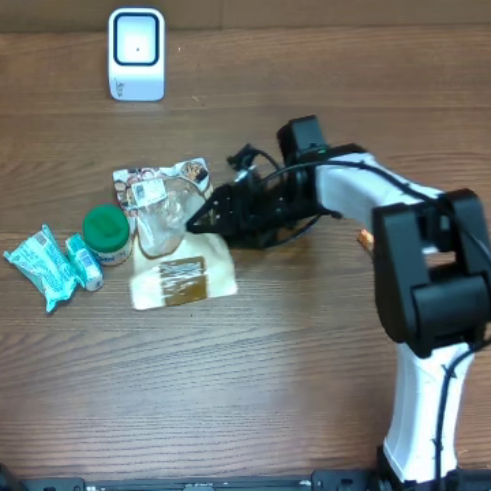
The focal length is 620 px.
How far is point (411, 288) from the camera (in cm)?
54.4
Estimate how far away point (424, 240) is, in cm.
58.4
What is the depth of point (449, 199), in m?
0.550
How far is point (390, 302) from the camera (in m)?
0.560
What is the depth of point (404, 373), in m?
0.613
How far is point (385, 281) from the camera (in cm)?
56.2
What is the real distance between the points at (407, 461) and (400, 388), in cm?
8.7
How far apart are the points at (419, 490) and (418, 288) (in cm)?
26.3
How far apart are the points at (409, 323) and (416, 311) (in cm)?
1.2
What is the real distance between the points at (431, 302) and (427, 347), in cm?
4.5
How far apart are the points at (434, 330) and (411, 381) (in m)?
0.078
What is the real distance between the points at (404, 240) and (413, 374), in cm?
13.7
